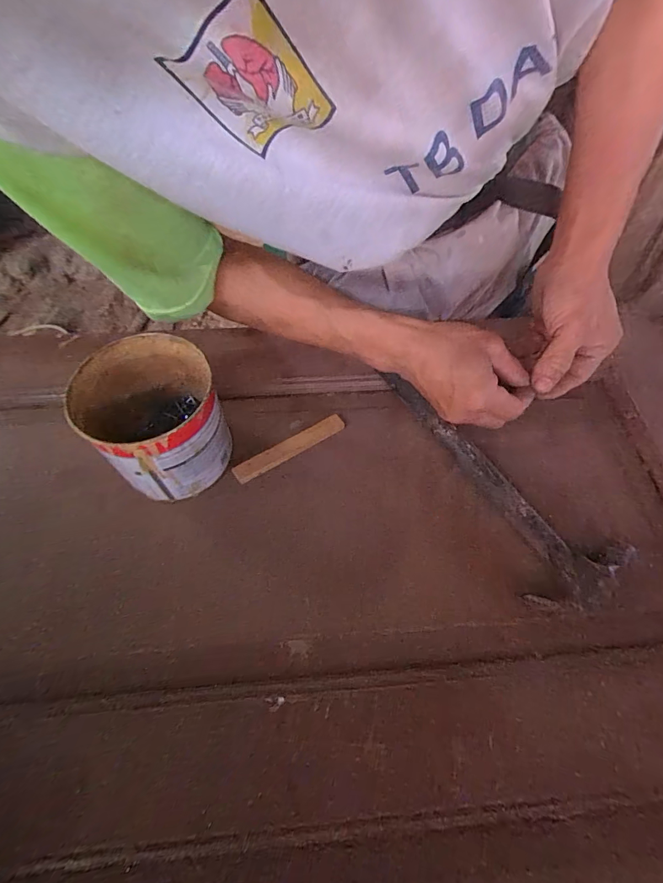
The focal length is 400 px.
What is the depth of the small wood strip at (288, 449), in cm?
39.1
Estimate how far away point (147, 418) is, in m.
0.296
